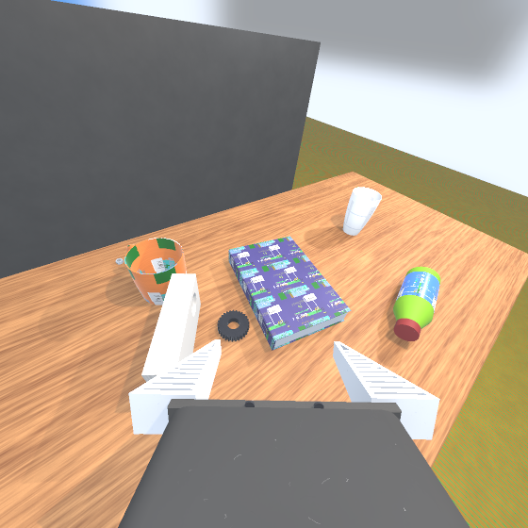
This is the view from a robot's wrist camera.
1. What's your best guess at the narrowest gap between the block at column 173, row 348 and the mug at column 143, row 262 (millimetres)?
5 mm
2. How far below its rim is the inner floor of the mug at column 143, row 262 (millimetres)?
66 mm
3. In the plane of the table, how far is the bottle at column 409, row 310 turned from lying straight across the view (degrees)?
53°
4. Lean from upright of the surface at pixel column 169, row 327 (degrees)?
90°
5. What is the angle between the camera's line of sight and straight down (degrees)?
46°
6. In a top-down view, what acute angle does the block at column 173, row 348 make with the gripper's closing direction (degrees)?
85°
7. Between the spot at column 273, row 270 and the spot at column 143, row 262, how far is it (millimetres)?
197 mm
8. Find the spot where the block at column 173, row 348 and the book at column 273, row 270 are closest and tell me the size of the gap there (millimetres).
68 mm
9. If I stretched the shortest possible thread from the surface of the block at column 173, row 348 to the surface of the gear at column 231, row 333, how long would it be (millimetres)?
28 mm
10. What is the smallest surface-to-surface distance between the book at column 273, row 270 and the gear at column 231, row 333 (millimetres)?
14 mm
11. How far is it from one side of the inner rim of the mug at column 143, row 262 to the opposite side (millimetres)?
70 mm
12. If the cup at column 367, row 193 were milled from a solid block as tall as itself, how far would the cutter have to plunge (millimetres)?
88 mm
